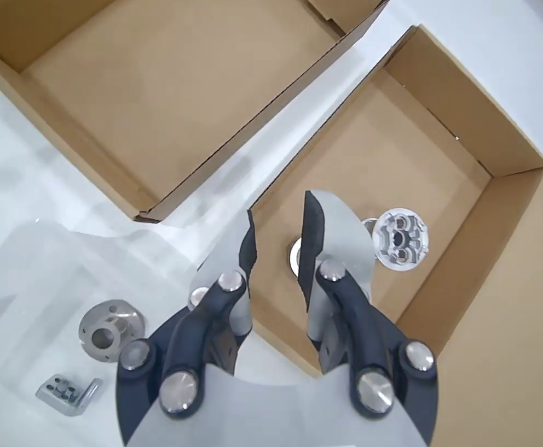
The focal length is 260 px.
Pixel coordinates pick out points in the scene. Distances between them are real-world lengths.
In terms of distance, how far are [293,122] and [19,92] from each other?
0.240 meters

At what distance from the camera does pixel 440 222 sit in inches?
11.70

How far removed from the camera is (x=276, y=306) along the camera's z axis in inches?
10.93

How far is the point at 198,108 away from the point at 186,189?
0.095m

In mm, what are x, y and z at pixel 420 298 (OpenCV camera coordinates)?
(161, 86, 285)

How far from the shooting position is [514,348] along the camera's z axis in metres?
0.222

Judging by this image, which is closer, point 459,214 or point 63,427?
point 63,427

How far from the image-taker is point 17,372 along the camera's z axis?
24.6cm

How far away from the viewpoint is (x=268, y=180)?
0.284 metres

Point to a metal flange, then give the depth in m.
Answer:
[110,329], 0.247 m

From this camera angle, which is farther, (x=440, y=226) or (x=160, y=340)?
(x=440, y=226)

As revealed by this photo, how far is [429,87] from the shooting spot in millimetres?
276

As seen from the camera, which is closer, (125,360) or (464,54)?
(125,360)

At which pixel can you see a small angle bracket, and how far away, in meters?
(68, 391), 0.244 meters

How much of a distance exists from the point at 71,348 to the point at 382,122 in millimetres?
390

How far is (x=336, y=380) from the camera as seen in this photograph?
0.217ft

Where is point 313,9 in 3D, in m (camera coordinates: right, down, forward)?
(0.048, -0.252, 0.288)

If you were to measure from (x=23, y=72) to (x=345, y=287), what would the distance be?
359mm

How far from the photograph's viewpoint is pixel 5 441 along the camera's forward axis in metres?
0.242
